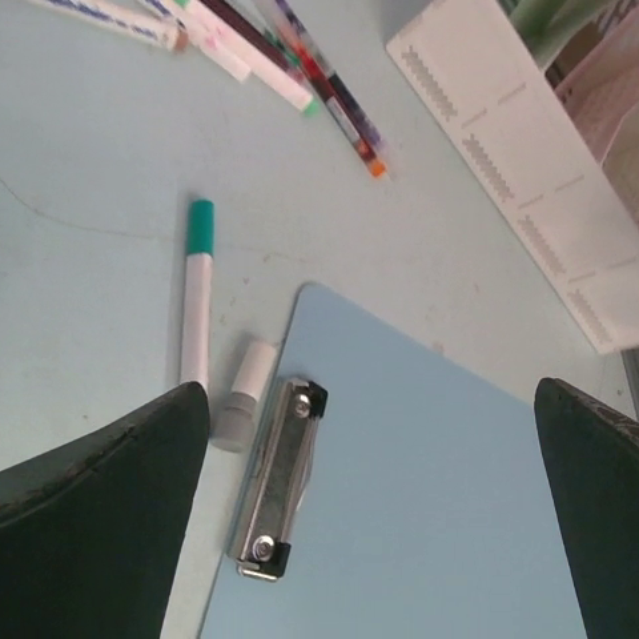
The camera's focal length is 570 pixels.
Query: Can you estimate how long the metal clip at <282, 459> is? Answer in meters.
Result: The longest visible dimension of the metal clip at <282, 459> is 0.097 meters.
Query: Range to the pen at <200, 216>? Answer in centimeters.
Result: The estimated depth of the pen at <200, 216> from the camera is 29.2 centimeters.
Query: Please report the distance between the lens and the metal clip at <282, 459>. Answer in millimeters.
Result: The estimated depth of the metal clip at <282, 459> from the camera is 289 millimeters.
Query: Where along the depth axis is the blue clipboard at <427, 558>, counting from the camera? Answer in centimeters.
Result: From the viewpoint of this photo, the blue clipboard at <427, 558> is 34.0 centimeters away.
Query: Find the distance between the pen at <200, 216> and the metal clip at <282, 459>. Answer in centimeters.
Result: The pen at <200, 216> and the metal clip at <282, 459> sit about 13.1 centimeters from each other.
